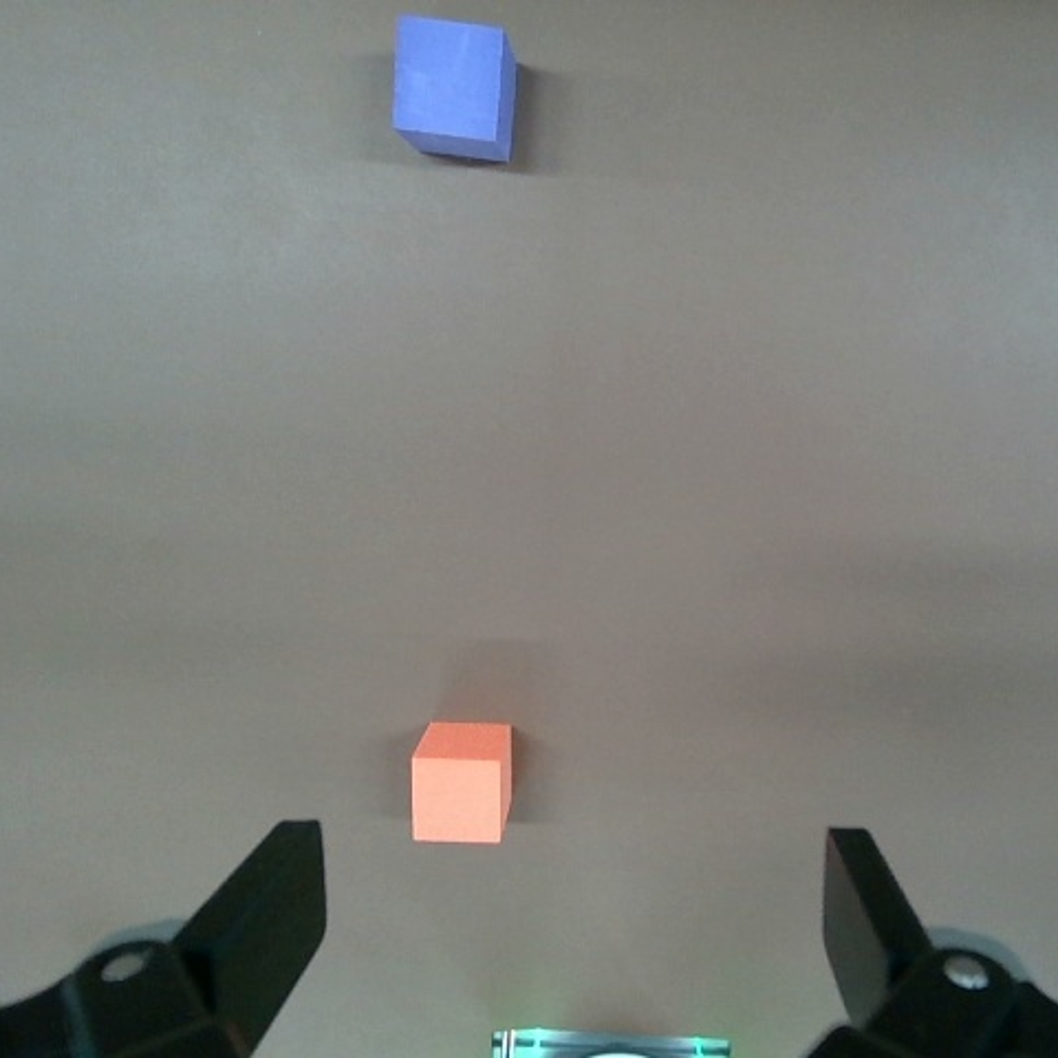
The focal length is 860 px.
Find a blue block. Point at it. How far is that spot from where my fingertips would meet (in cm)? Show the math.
Where the fingertips would meet: pixel (582, 843), depth: about 16.4 cm
Blue block: pixel (452, 67), depth: about 48.0 cm
Ahead = object depth - fingertip depth = 48.0 - 16.4 = 31.6 cm
Right of the fingertips: about -9.4 cm
Down from the fingertips: about -32.4 cm
Straight-line distance = sqrt(ahead^2 + right^2 + down^2) = sqrt(31.6^2 + (-9.4)^2 + (-32.4)^2) = 46.2 cm
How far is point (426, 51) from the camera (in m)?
0.478
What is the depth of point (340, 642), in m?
0.616
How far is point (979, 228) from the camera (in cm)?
56.1
